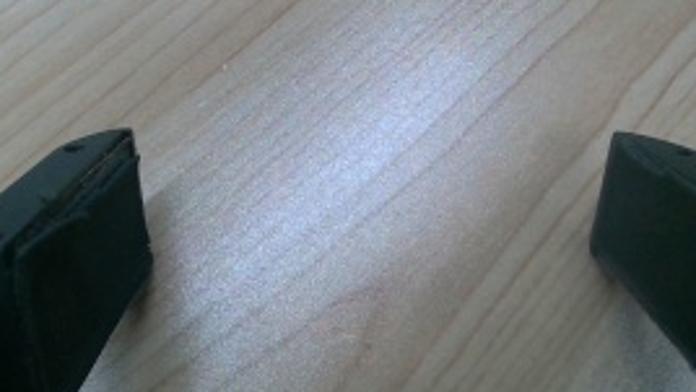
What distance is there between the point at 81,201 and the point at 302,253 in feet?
0.134

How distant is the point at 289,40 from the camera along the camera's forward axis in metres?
0.120

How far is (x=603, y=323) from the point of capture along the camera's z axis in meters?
0.100

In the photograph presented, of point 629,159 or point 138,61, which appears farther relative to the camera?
point 138,61

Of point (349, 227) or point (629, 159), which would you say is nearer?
point (629, 159)

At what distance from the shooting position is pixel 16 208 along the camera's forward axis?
0.219ft

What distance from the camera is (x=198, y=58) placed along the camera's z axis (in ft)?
0.383

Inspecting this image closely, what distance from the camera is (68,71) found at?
0.114m

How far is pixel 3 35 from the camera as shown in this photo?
0.117m

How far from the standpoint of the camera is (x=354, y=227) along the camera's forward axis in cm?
10.5

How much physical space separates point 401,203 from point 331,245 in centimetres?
1.6

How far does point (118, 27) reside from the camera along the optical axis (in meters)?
0.119

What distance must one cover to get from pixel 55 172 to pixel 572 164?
9.1cm

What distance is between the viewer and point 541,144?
4.45 inches

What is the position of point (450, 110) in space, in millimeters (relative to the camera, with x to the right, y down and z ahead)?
(21, -18, 115)

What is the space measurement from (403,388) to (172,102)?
0.070m

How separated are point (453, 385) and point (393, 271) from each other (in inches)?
0.84

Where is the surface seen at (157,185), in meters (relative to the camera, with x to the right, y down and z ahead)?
(-0.036, -0.002, 0.106)

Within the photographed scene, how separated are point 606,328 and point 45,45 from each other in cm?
12.3

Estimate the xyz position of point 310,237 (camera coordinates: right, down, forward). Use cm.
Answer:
(-0.7, 0.7, 10.3)

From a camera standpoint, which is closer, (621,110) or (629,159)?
(629,159)
